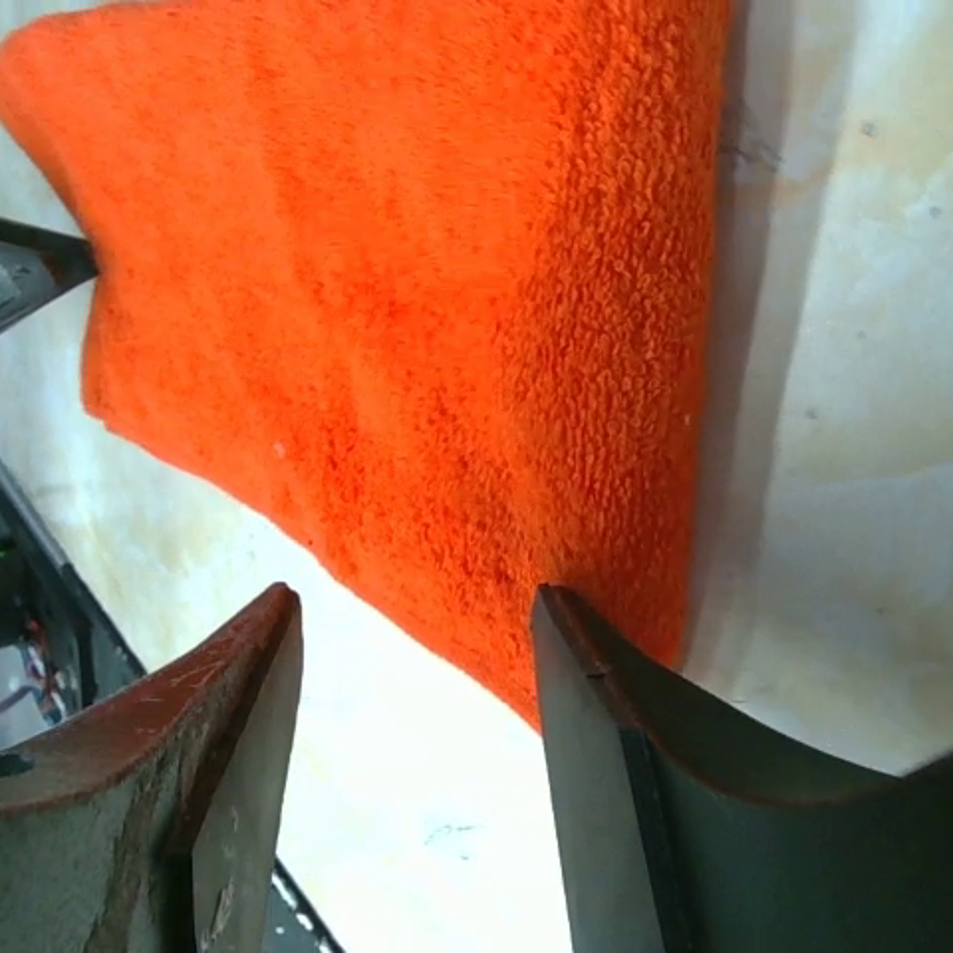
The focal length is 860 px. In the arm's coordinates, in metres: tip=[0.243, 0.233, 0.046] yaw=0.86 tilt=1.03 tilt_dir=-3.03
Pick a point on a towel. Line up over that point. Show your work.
Towel: at (384, 187)
Going straight down, the gripper lands at: (523, 570)
Error right in the image: about -0.039 m
Error up in the image: about 0.072 m
Image right, in the arm's axes = (cos(yaw), sin(yaw)) = (cos(0.86), sin(0.86)) = (0.652, 0.758)
Image up, in the arm's axes = (-sin(yaw), cos(yaw)) = (-0.758, 0.652)
Move = error right * image right + error up * image up = -0.039 * (0.652, 0.758) + 0.072 * (-0.758, 0.652) = (-0.080, 0.017) m
New position = tip + move = (0.243, 0.233) + (-0.080, 0.017) = (0.163, 0.250) m
Length of the move = sqrt((-0.080)^2 + 0.017^2) = 0.082 m
Already lined up (within 0.02 m)? 0.082 >= 0.02, so no
